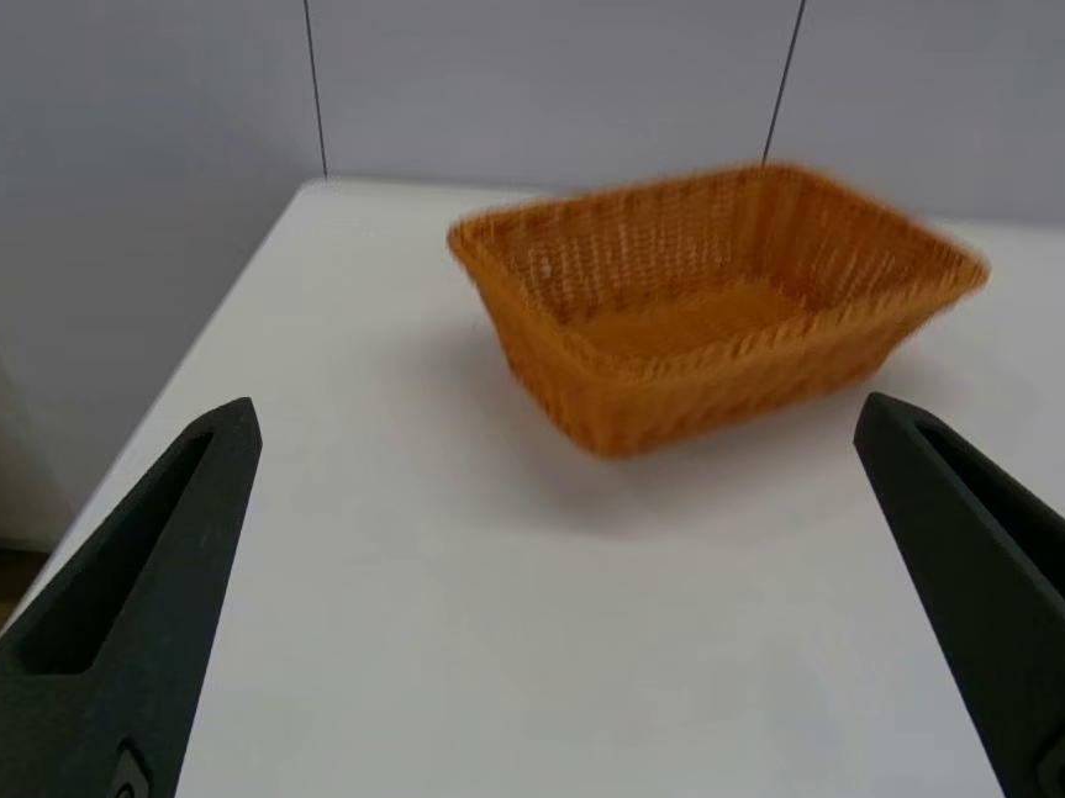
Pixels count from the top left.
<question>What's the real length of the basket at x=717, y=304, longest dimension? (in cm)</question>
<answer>28.9 cm</answer>
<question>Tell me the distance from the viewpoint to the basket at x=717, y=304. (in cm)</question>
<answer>60.1 cm</answer>
